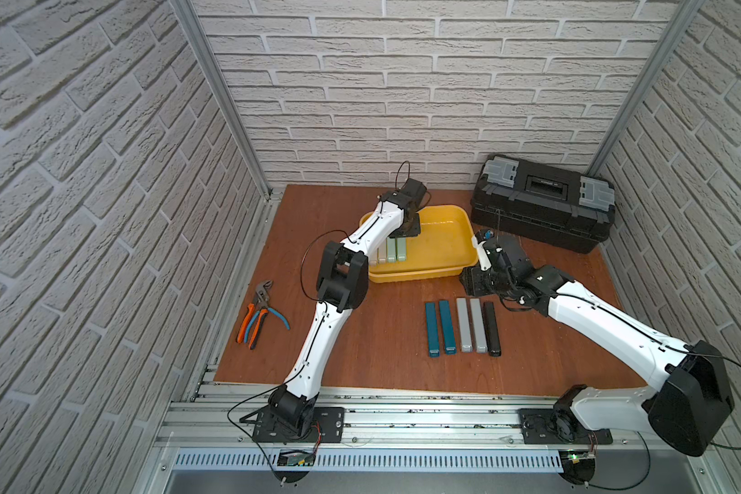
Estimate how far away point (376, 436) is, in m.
0.743
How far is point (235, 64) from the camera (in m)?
0.906
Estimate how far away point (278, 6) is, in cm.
79.6
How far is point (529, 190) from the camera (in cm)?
99.2
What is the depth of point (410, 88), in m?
0.964
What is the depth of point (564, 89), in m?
0.966
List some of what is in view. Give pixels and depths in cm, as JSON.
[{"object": "dark teal bar", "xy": [434, 348], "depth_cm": 84.6}, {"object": "white vent grille", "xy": [251, 461], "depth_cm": 71.3}, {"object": "teal handled pliers", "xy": [260, 305], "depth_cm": 92.7}, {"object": "black bar", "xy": [494, 350], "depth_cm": 84.5}, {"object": "orange handled pliers", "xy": [261, 319], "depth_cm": 90.7}, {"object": "black plastic toolbox", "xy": [566, 209], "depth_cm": 96.2}]
